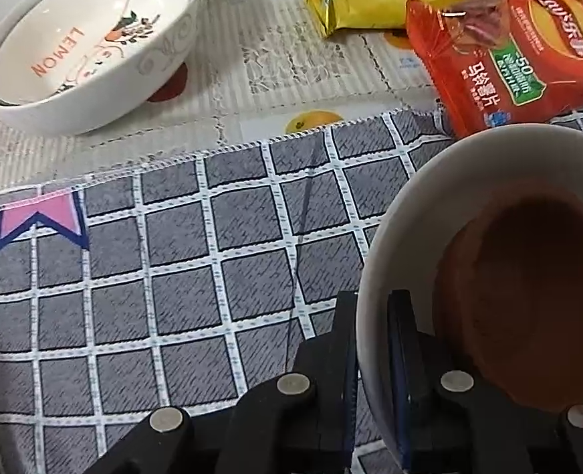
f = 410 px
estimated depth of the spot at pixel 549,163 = 5 inches
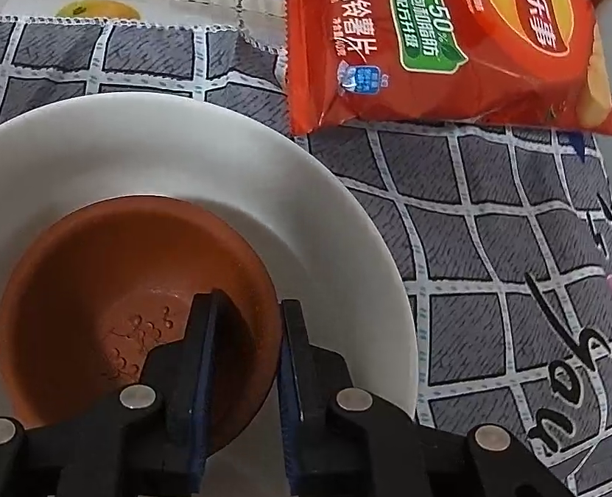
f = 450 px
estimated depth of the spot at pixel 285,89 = 7 inches
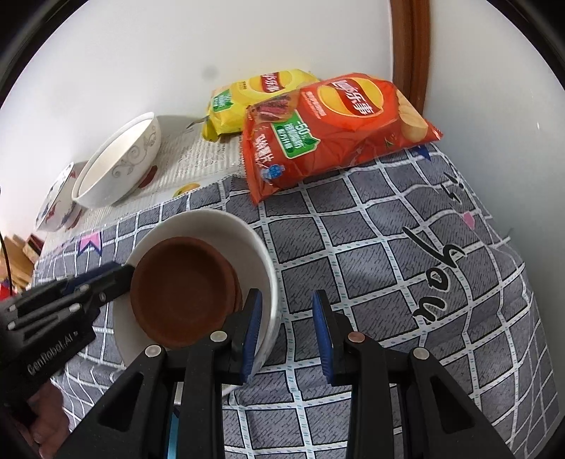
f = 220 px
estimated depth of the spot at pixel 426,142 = 7 inches
